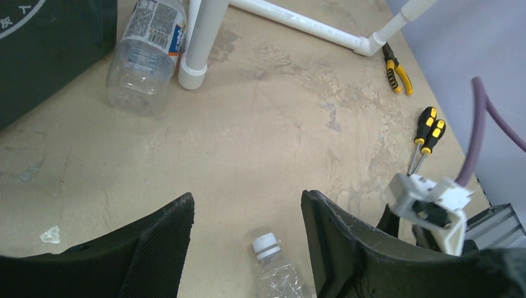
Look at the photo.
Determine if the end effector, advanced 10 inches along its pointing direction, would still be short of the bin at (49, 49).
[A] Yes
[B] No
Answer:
B
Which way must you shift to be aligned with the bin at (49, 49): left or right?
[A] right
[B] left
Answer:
B
